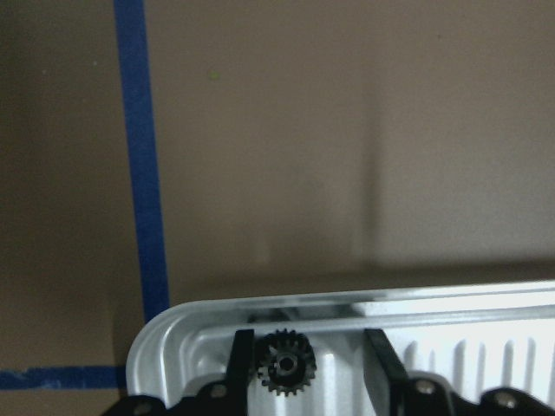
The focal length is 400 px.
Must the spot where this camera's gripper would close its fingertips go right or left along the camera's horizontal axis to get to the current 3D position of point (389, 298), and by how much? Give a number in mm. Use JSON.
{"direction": "right", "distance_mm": 30}

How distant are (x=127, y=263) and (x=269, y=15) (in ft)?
0.334

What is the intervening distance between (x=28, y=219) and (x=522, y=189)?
0.597 feet

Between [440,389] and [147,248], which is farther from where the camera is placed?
[147,248]

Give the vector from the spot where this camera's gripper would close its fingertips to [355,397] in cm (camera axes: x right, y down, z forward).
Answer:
(1.8, 1.7, 0.0)

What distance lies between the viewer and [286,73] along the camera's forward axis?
139 mm

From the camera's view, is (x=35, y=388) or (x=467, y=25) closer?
(x=467, y=25)

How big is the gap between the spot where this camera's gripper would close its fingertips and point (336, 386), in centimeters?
1.6

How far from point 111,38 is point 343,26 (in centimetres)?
7.8

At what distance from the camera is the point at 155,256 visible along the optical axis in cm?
15.0

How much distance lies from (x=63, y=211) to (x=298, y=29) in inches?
4.15

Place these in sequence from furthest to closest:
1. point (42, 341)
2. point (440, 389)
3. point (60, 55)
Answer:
1. point (42, 341)
2. point (60, 55)
3. point (440, 389)

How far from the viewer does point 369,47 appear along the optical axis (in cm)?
13.8

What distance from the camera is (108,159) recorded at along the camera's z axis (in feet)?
0.468

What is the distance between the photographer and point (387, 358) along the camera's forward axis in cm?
13.1

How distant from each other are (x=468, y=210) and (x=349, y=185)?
0.046 meters

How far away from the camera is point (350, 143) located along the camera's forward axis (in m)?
0.144

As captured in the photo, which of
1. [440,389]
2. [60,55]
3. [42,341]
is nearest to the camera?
[440,389]

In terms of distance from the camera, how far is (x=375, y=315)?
154 millimetres

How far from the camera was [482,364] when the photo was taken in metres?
0.159

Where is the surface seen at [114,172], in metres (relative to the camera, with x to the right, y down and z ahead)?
(-0.059, -0.013, 0.143)

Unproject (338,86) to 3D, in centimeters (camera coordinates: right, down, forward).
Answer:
(2.1, -4.3, 14.0)

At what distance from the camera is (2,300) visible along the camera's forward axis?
152mm

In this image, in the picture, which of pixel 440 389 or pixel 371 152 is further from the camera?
pixel 371 152

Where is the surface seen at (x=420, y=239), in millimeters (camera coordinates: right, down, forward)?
(53, 11, 152)

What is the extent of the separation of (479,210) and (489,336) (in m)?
0.051
